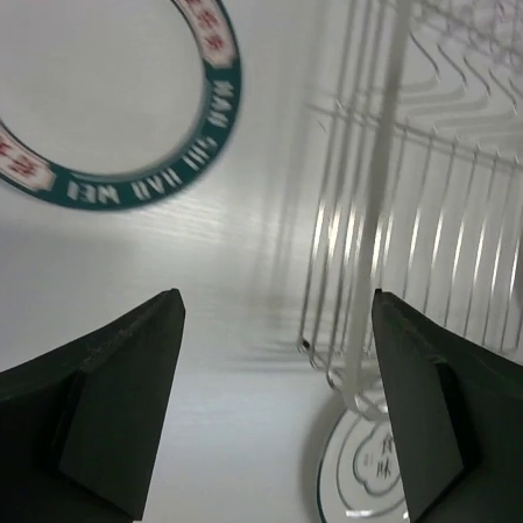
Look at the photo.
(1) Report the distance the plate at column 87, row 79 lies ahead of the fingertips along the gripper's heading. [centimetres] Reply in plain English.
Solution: For the fingertips to be even with the plate at column 87, row 79, the arm must advance 18.0 cm.
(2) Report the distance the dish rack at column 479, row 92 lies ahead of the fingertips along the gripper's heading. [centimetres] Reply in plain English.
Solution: For the fingertips to be even with the dish rack at column 479, row 92, the arm must advance 32.9 cm.
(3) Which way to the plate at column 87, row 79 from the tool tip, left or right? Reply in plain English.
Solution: Relative to the gripper, the plate at column 87, row 79 is on the left.
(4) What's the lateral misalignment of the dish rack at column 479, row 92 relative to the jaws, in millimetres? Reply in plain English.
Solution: Seen from the wrist camera, the dish rack at column 479, row 92 is offset from the fingertips by 195 mm to the right.
